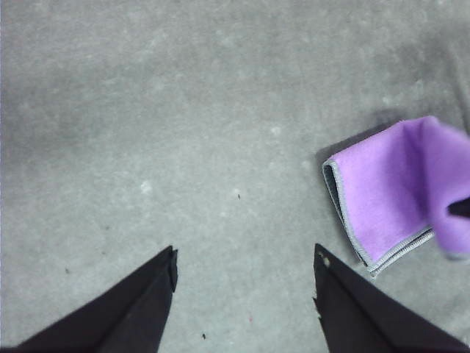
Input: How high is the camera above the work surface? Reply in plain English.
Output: The camera is at 11.4 inches.
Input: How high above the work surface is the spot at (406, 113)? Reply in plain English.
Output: It's 0.0 inches up.
